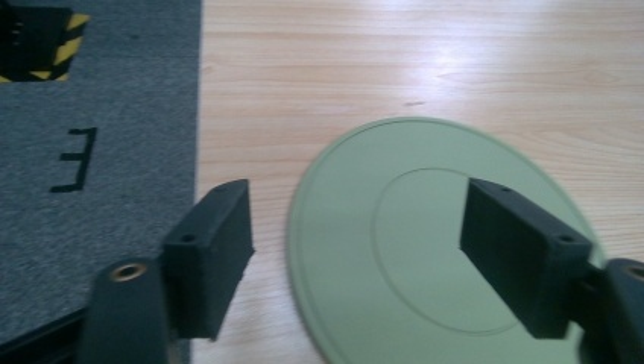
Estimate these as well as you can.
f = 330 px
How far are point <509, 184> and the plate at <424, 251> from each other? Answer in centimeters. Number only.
7.0

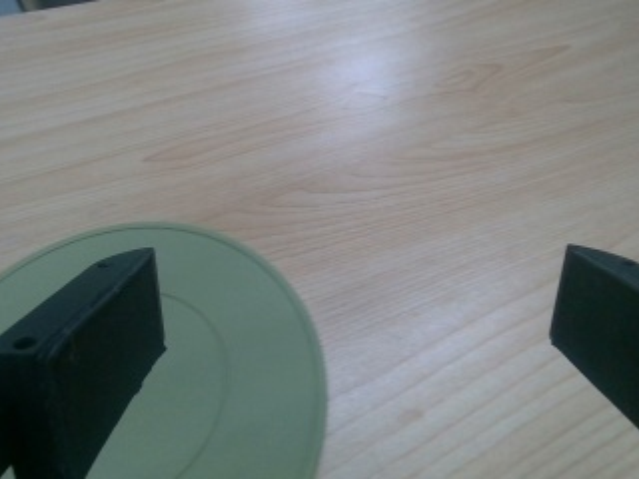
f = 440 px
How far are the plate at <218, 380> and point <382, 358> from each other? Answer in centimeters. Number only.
6.8

